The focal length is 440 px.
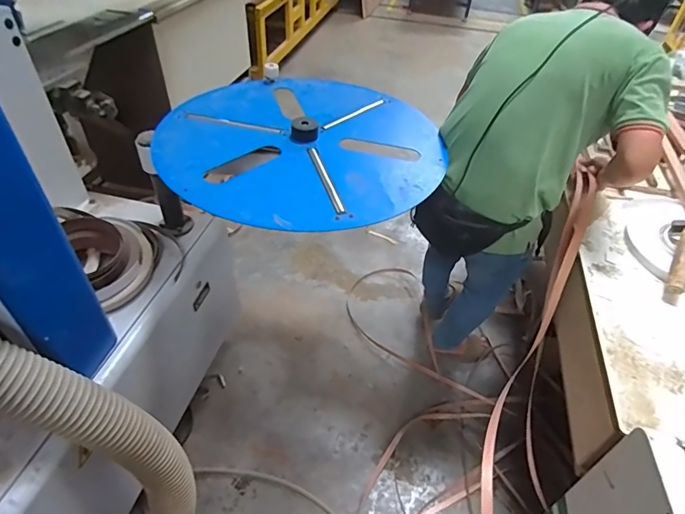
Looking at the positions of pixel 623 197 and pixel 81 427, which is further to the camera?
pixel 623 197

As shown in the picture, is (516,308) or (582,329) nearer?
(582,329)

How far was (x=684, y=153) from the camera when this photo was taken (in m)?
1.420

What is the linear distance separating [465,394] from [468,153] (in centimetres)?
97.2

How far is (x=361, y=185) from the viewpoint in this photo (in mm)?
1026

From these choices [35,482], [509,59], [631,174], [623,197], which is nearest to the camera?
[35,482]

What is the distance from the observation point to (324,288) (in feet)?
6.786

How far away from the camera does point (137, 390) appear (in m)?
1.096

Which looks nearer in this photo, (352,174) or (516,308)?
(352,174)

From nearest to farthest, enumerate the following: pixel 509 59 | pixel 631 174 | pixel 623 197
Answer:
pixel 631 174
pixel 509 59
pixel 623 197

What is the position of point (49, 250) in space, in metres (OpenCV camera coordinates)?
(-0.553, -0.012, 0.852)

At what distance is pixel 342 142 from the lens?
3.731ft

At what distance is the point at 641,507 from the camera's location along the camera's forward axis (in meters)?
0.677

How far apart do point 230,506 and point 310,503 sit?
9.81 inches

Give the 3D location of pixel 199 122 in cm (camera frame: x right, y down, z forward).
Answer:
(-37.6, -35.6, 118.1)

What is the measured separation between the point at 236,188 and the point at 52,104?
2.496ft

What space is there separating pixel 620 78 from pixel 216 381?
5.082ft

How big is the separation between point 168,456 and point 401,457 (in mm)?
775

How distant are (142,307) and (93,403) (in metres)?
0.284

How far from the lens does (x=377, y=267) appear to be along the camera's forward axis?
92.67 inches

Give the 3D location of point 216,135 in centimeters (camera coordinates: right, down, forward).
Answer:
(-32.1, -30.9, 114.1)

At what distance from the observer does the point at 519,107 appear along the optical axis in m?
1.012

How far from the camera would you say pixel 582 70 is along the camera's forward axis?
0.958m
